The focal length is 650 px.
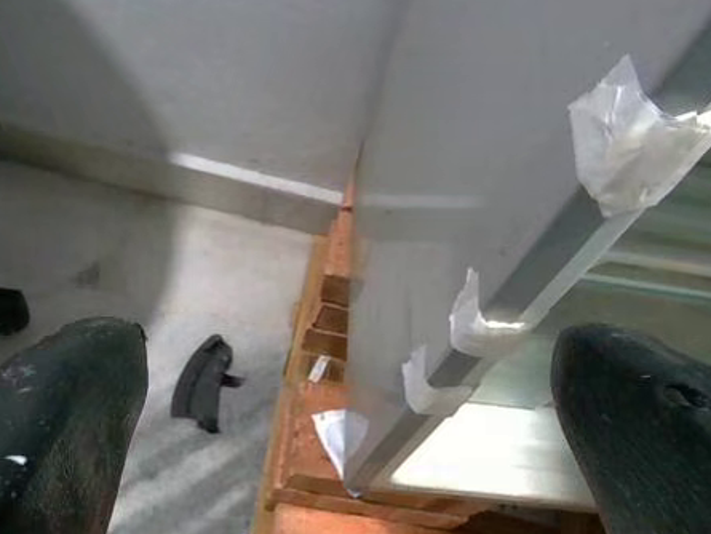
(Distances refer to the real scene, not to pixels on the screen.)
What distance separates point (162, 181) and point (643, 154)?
76.3 centimetres

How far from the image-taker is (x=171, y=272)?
0.852 m

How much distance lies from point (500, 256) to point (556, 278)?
0.079 ft

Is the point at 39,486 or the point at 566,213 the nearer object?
the point at 39,486

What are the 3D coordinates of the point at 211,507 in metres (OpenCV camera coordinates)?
(-0.166, 0.278, 0.719)

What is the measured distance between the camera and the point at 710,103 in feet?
0.611

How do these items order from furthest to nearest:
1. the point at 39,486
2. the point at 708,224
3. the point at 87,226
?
the point at 87,226 > the point at 708,224 > the point at 39,486

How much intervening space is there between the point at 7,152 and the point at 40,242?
0.143 metres

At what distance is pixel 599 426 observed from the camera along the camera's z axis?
0.288 feet

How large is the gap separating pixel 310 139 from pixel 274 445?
372 mm

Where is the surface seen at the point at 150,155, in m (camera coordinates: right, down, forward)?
(-0.271, -0.146, 0.845)

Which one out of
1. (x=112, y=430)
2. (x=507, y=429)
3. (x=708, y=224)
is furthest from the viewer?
(x=507, y=429)

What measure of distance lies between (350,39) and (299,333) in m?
0.358

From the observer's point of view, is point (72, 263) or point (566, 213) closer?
point (566, 213)

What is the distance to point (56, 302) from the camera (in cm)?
80.5

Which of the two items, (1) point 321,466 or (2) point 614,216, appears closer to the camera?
(2) point 614,216

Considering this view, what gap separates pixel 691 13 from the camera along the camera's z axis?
0.171 meters

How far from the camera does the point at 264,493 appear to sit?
0.714 meters

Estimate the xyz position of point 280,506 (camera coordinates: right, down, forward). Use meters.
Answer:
(-0.080, 0.256, 0.670)

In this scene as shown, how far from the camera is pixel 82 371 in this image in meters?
0.072

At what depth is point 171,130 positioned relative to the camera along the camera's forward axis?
32.07 inches

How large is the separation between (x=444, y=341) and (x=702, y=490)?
10.04 inches

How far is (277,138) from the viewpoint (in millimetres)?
806
